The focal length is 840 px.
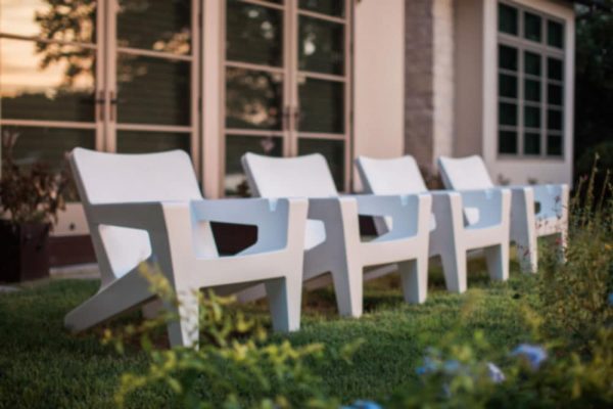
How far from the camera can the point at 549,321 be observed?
240 cm

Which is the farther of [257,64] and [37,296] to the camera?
[257,64]

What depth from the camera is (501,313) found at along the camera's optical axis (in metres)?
3.98

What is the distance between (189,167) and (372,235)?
2.58 m

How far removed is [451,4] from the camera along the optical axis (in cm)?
1012

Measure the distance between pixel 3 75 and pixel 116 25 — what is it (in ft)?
3.10

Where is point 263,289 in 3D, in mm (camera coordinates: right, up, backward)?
(-221, -433, -4266)

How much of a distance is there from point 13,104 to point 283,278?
2963 mm

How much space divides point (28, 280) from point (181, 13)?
2.45 m

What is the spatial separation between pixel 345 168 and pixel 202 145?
170 cm

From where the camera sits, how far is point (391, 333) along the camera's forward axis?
352 centimetres

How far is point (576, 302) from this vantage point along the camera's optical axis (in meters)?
2.18

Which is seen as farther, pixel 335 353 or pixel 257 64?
pixel 257 64

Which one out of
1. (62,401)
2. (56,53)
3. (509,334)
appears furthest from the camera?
(56,53)

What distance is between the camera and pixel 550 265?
2.44 metres

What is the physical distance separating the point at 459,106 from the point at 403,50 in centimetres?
178

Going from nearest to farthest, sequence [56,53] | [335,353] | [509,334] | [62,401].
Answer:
[335,353]
[62,401]
[509,334]
[56,53]

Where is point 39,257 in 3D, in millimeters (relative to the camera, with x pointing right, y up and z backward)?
(-1733, -341, -5445)

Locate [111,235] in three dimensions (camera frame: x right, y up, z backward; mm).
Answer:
(-848, -136, -3660)

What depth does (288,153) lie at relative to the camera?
7.37 meters

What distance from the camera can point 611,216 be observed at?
9.32 feet

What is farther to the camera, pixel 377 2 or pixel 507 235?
pixel 377 2

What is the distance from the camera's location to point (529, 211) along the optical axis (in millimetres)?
5672
